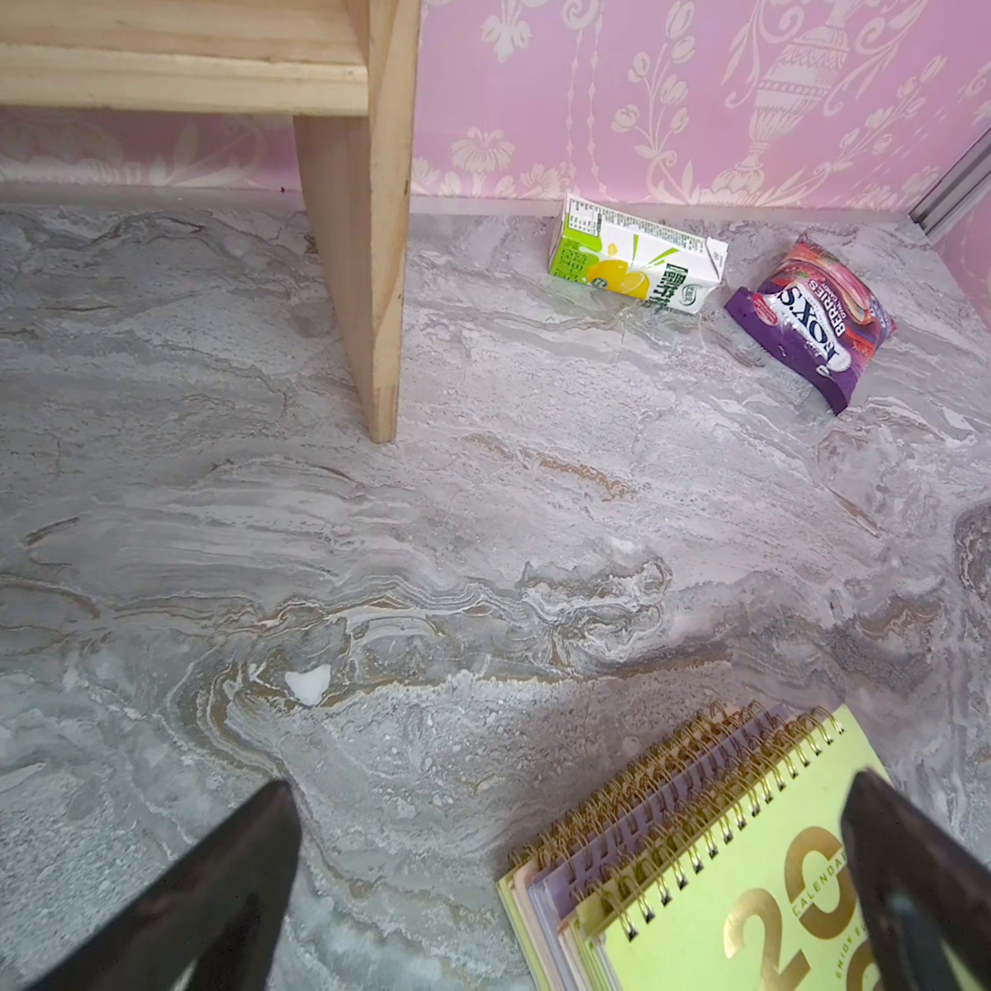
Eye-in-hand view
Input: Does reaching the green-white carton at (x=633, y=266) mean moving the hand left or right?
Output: The green-white carton at (x=633, y=266)? right.
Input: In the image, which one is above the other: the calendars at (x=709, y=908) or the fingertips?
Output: The fingertips appear above the calendars at (x=709, y=908) in the image.
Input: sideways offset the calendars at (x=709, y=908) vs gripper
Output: Probably 5.1 centimetres to the right.
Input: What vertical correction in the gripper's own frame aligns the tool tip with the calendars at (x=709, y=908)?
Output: Move 13.9 centimetres down.
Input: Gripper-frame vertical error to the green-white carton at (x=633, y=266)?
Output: Go 3.6 centimetres up.
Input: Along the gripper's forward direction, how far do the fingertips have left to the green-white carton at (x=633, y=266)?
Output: 39.8 centimetres or so.
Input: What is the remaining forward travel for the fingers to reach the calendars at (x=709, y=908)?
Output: Still 5.7 centimetres.
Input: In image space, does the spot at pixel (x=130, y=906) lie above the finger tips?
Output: No.
